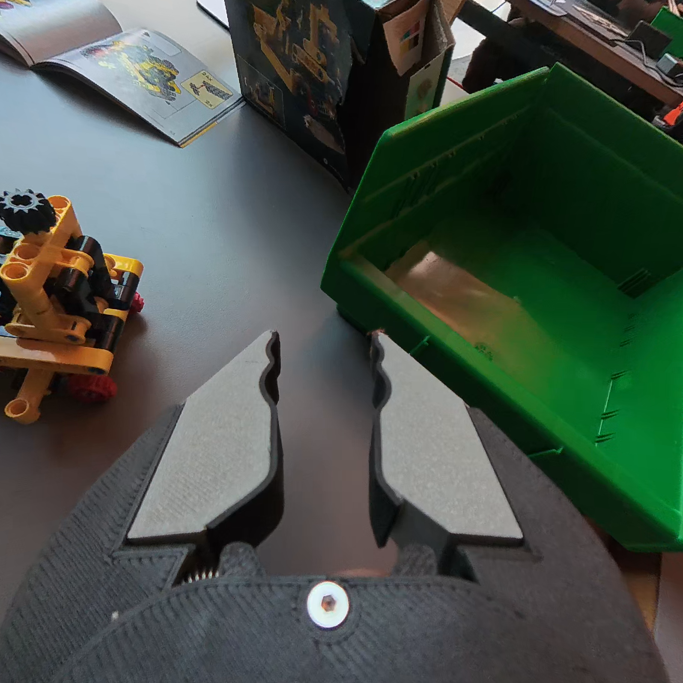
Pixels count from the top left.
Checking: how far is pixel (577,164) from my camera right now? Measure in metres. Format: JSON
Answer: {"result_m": 0.331}
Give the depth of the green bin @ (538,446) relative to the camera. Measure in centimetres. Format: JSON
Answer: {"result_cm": 16.3}
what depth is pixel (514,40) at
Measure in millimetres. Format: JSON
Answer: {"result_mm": 1344}
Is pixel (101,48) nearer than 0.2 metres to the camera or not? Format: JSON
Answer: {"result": false}
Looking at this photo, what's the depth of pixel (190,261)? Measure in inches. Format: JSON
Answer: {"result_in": 8.1}
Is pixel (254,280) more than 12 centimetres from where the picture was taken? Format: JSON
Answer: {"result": true}
